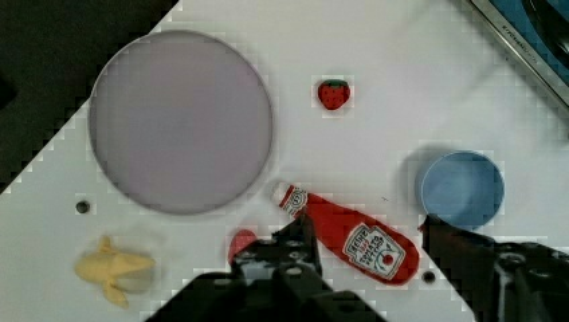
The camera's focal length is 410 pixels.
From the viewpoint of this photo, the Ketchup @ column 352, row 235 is five hundred thirty-five millimetres away.
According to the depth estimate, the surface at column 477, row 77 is five hundred eighty-one millimetres from the camera.
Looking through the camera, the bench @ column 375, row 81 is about five hundred seventy-eight millimetres away.
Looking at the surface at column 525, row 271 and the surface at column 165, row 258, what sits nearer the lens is the surface at column 525, row 271.
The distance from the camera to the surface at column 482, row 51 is five hundred eighty-three millimetres.
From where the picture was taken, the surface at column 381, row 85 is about five hundred seventy-eight millimetres away.
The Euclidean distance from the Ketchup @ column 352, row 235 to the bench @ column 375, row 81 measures two hundred fifteen millimetres.
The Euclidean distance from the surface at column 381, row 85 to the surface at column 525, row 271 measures four hundred eighty-six millimetres.
